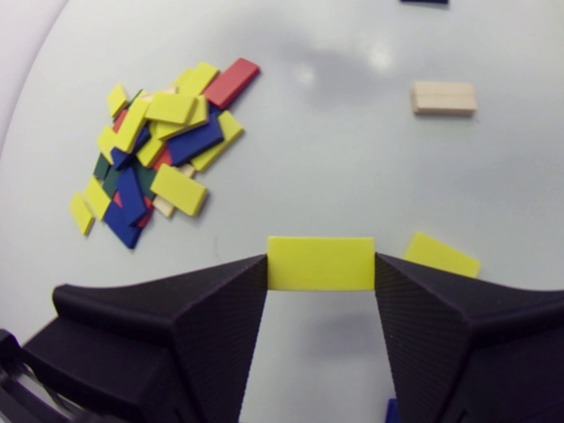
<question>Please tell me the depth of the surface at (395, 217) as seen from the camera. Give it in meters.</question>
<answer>0.154 meters</answer>
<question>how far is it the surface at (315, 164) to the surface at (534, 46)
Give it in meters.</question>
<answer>0.203 meters</answer>
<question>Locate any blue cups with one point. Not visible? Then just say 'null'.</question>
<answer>null</answer>
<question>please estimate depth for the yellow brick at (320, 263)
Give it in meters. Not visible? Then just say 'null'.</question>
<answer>0.139 meters</answer>
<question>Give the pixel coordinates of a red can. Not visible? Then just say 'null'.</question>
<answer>null</answer>
